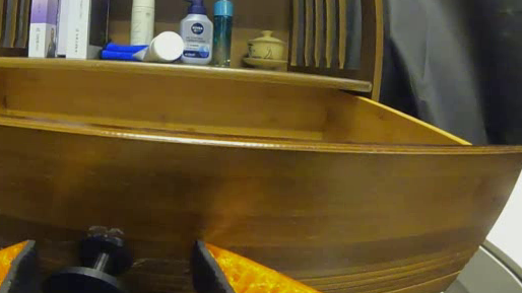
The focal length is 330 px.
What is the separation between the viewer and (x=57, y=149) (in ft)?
0.380

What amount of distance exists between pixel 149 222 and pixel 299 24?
2.069 feet

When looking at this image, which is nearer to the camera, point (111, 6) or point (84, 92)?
point (84, 92)

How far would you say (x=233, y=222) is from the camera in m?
0.146

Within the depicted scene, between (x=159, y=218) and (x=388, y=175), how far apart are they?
11.1cm

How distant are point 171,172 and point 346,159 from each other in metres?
0.076

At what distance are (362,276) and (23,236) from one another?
0.636 ft

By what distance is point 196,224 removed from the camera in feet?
0.467

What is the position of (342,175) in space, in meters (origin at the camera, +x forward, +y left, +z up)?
(0.149, -0.038, -0.015)

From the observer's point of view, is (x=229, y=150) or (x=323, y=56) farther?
(x=323, y=56)

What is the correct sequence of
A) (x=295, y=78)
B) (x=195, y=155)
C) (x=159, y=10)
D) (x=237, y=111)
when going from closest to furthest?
1. (x=195, y=155)
2. (x=295, y=78)
3. (x=237, y=111)
4. (x=159, y=10)

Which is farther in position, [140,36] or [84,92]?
[140,36]

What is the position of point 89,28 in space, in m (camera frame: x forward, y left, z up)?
(0.430, 0.253, 0.211)

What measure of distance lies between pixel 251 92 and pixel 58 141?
1.130 feet

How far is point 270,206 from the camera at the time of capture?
14.7cm

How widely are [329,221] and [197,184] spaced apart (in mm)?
70

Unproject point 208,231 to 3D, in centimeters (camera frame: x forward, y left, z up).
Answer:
(14.5, 2.1, -4.3)

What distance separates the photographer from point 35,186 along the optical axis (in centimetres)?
12.0

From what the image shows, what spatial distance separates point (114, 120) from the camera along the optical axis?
41.7 cm

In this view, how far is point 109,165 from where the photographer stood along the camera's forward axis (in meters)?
0.123

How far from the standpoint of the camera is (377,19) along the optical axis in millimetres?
382

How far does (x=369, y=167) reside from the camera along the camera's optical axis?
0.497 feet

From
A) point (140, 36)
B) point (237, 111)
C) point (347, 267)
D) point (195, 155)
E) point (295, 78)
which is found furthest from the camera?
point (140, 36)
